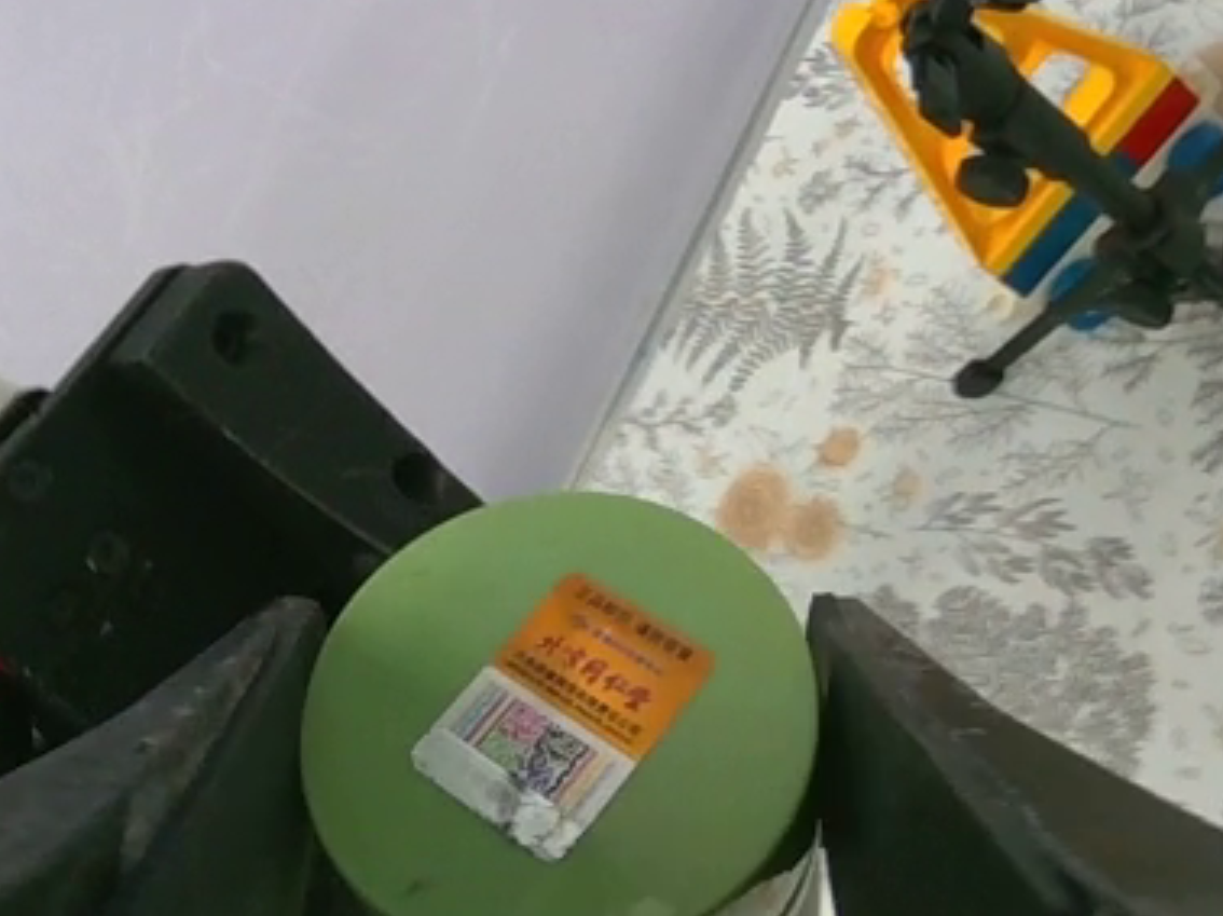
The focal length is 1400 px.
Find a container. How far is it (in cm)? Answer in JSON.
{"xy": [564, 678], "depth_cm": 13.0}
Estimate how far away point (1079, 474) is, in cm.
53.5
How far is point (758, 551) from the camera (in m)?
0.648
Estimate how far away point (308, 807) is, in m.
0.127
